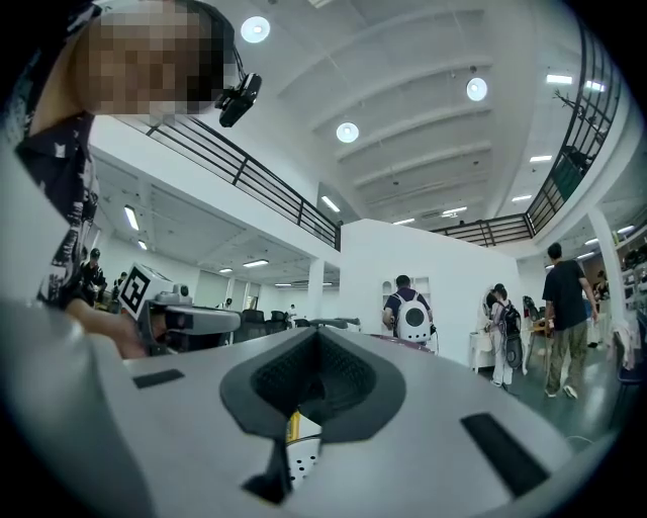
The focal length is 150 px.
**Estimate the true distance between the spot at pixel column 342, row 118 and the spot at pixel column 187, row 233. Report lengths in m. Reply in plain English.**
Close to 5.19 m.

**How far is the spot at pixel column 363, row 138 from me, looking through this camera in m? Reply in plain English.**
Somewhere near 4.15 m.

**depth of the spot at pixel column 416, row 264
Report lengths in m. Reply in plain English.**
The camera is 2.87 m from the spot at pixel column 416, row 264.

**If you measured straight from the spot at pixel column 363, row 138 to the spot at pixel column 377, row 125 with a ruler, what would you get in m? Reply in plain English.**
Around 0.60 m, point to point.

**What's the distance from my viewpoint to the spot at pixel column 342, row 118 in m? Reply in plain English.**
About 3.62 m from the camera.

